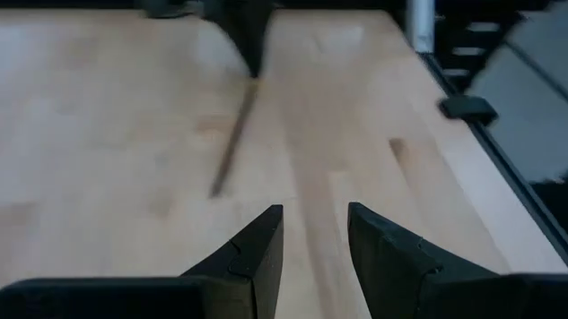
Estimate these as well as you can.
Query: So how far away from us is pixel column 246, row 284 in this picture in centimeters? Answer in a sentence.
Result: Its depth is about 5.4 centimetres.
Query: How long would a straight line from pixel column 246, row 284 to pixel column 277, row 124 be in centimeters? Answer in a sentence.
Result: It comes to 22.6 centimetres.
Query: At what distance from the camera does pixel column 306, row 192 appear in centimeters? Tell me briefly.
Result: About 23.0 centimetres.
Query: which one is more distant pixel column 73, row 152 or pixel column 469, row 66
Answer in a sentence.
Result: Pixel column 469, row 66 sits farther back.
